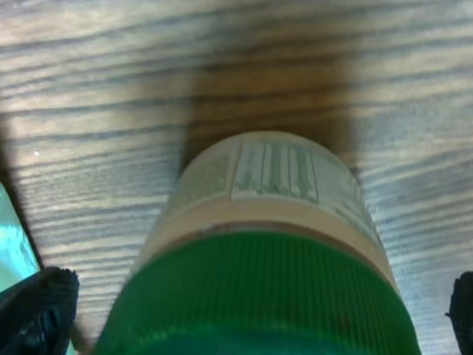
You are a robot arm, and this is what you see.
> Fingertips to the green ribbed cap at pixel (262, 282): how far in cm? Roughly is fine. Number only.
3
